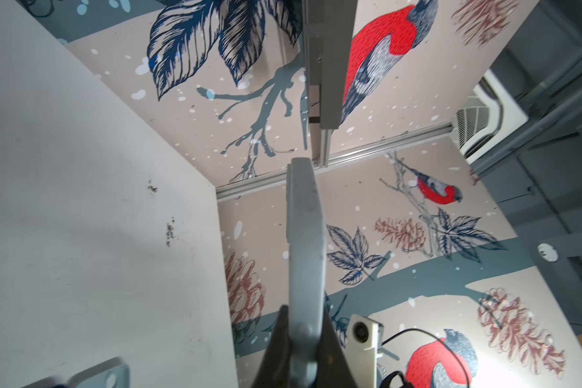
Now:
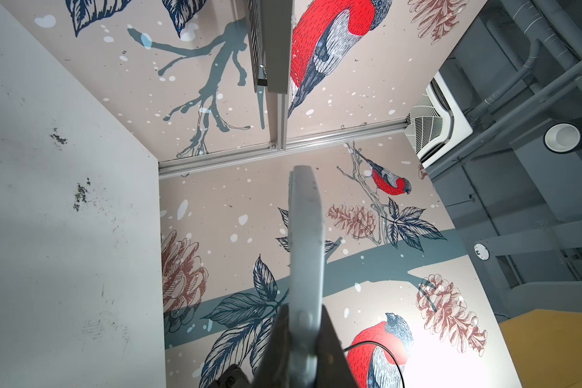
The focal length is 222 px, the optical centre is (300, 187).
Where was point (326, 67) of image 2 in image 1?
[367, 88]
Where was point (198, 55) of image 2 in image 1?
[251, 98]
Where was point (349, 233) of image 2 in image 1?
[398, 246]
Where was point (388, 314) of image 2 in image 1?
[447, 331]
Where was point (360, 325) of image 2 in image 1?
[417, 341]
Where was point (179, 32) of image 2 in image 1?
[237, 82]
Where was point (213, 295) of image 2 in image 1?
[271, 310]
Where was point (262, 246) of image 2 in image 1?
hidden
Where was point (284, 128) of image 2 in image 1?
[327, 148]
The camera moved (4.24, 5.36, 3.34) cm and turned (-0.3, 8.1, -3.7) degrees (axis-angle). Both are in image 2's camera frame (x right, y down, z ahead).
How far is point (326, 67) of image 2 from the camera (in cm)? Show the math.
In image 1: (367, 88)
Lens distortion: small, but non-square pixels can throw off triangulation
Depth by eye ≈ 59.9 cm
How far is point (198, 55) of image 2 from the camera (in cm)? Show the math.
In image 1: (251, 98)
Lens distortion: small, but non-square pixels can throw off triangulation
Depth by eye ≈ 47.9 cm
